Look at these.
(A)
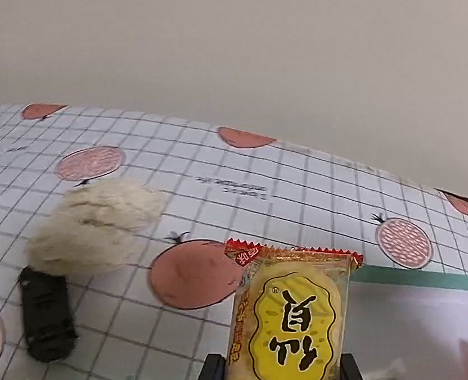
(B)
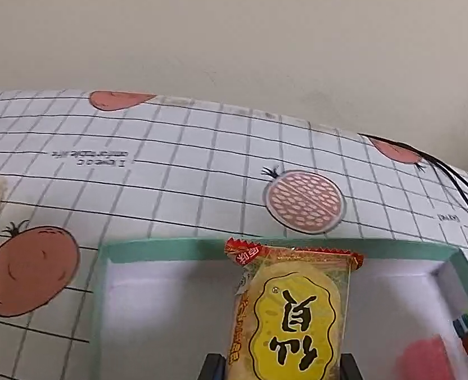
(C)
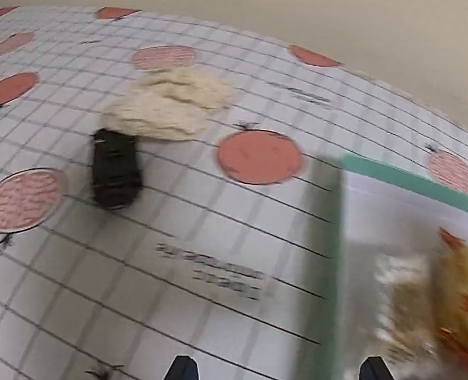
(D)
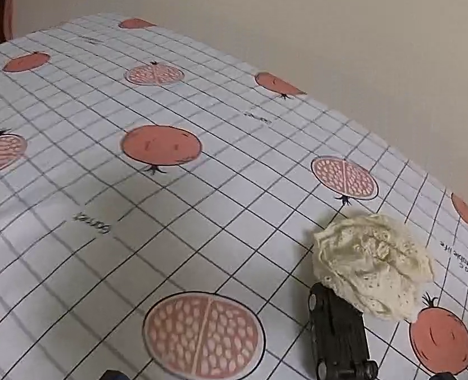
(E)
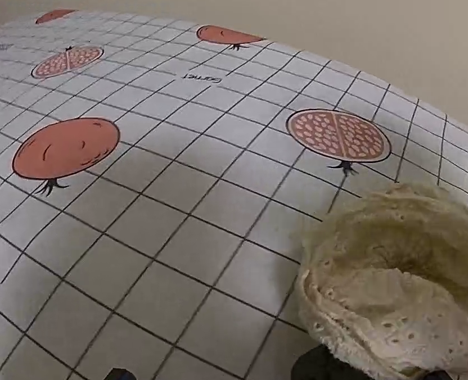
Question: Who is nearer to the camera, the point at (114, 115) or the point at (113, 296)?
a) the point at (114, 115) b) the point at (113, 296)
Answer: b

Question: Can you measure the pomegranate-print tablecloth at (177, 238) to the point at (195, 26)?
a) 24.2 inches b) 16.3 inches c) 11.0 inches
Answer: c

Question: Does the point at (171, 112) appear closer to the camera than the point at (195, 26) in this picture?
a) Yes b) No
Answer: a

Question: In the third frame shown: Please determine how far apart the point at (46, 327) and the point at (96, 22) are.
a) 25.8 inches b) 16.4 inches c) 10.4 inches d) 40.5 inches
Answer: b

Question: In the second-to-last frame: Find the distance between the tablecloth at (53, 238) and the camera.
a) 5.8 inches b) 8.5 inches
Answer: b

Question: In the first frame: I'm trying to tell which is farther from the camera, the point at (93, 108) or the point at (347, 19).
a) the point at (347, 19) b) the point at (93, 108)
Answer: b

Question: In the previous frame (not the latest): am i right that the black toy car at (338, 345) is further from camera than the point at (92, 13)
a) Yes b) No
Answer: b

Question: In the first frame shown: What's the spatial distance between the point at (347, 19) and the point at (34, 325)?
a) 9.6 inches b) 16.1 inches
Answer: b

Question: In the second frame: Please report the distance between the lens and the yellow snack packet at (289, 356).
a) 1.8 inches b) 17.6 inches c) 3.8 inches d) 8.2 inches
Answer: c

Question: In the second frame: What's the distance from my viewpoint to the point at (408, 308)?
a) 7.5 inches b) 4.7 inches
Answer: a

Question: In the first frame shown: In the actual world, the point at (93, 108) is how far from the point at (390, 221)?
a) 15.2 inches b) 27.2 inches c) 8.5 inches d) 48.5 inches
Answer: a

